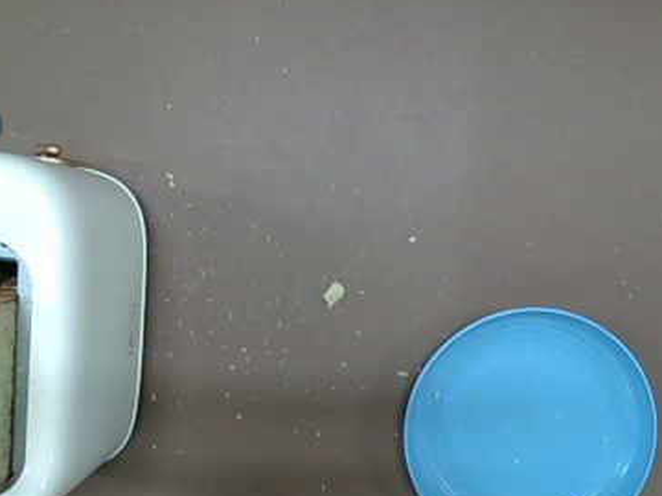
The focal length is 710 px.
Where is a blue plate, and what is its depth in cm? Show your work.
Position in the image: (532, 414)
Edges: (405, 431), (655, 431)
Apparent size = 655 − 405 = 250 px
Physical size ≈ 19.5 cm
Depth = focal length × physical size ÷ apparent size = 710 × 19.5 ÷ 250 = 55.4 cm
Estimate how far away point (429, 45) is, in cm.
55.1
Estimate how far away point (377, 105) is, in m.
0.554
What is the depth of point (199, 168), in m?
0.557
